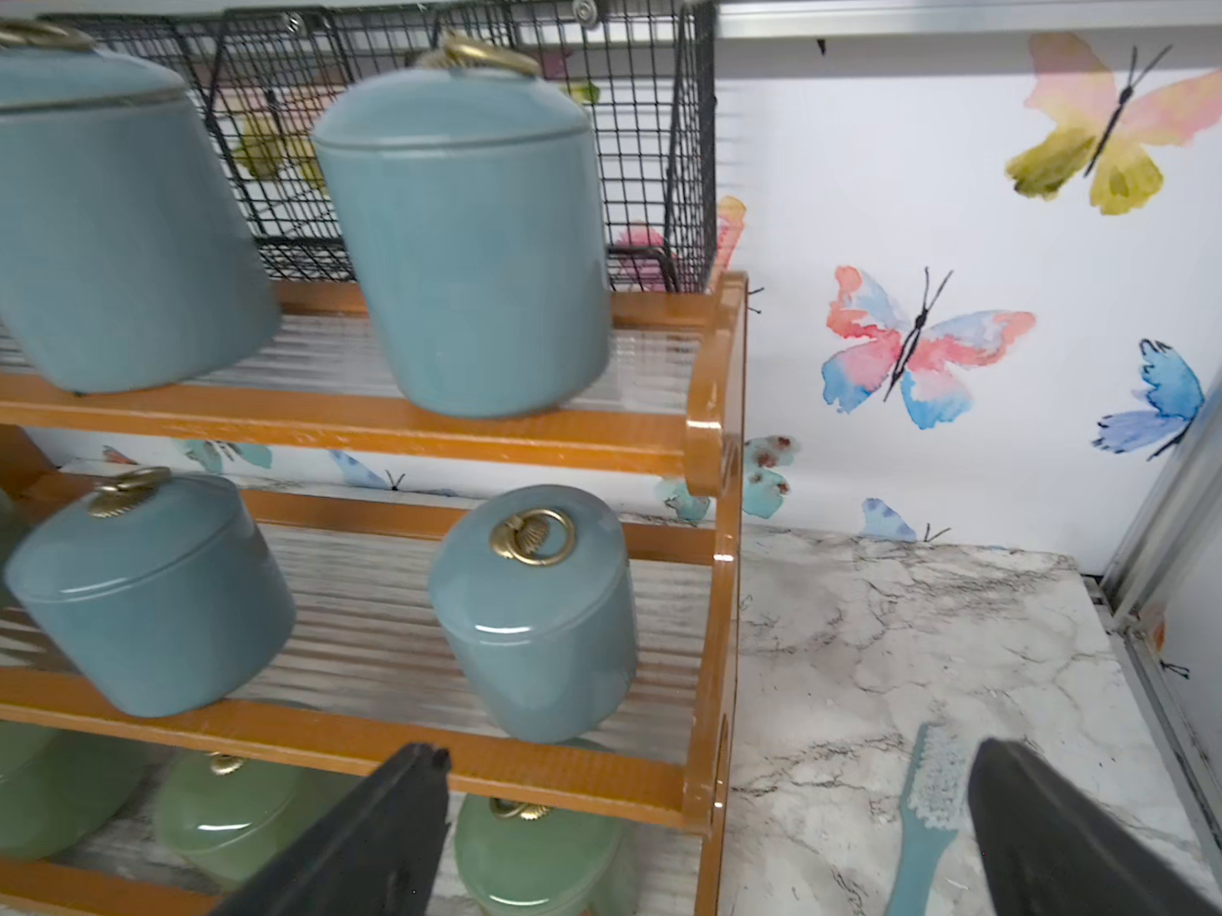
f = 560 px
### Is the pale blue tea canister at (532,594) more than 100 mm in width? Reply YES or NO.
NO

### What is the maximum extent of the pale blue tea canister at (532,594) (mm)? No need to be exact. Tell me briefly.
Somewhere around 96 mm.

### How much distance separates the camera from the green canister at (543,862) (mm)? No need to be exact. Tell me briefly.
It's 243 mm away.

